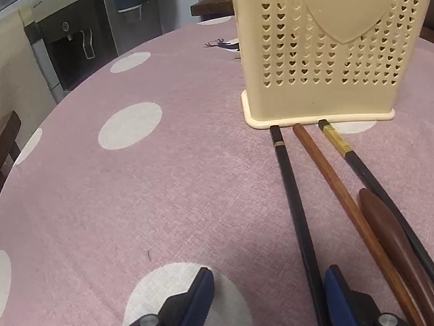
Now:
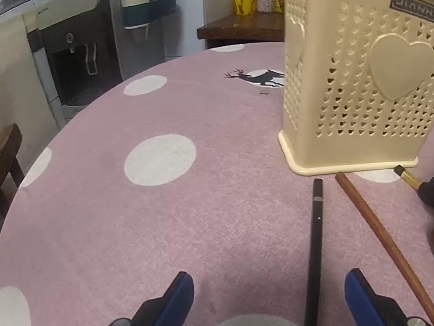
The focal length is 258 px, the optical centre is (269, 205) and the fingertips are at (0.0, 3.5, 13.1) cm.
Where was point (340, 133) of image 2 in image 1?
[292, 83]
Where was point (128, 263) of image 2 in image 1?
[88, 218]
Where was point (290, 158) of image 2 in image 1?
[248, 114]
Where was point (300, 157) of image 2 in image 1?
[254, 111]
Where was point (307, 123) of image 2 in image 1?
[253, 74]
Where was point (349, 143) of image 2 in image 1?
[305, 92]
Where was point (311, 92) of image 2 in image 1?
[250, 41]
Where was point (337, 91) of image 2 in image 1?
[277, 37]
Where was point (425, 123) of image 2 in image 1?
[394, 70]
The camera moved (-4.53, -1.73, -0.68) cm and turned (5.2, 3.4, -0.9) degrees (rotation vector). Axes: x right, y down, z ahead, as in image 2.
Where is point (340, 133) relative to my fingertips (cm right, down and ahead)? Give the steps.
In image 1: (292, 83)
Lens distortion: large, but it has little effect on this depth
With the camera's turn undone = (292, 83) rotated by (-5.2, -3.4, 0.9) degrees = (278, 111)
Parallax in x = 278 - 340 = -62 px
Pixels from centre = 278 - 269 = 9 px
Depth = (focal length * move right - pixels from centre * move ahead) / parallax = (258 * (-4.53) - 9 * (-0.68)) / (-62) = (-1168.74 - (-6.12)) / (-62) = -1162.62 / (-62) = 18.8 cm
Right of the camera ~ 5.5 cm
Down from the camera ~ -5.5 cm
From the fingertips = (right, down, depth) - fingertips = (5.5, -5.5, 18.8) - (0.0, 3.5, 13.1) = (5.5, -9.0, 5.7) cm
Between the fingers? no
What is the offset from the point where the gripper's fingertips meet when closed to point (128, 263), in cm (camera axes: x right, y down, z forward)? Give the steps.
In image 1: (88, 218)
Lens distortion: too large to triangulate
Depth ~ 14.5 cm
Right of the camera ~ -9.1 cm
Down from the camera ~ 3.7 cm
From the fingertips = (right, down, depth) - fingertips = (-9.1, 3.7, 14.5) - (0.0, 3.5, 13.1) = (-9.1, 0.2, 1.4) cm
Between the fingers? no
